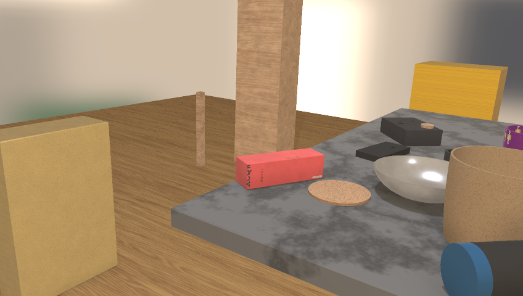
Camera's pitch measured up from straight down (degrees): 74
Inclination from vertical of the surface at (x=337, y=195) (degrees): 90
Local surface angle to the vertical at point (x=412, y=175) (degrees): 56
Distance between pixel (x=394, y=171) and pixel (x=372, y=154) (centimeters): 11
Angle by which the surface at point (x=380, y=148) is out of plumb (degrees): 90
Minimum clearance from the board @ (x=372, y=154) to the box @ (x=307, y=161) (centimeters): 14
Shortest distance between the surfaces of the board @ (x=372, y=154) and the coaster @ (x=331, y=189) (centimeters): 14
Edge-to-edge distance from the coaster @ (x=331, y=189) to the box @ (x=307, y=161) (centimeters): 2
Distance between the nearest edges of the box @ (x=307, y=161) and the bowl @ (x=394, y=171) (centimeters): 8
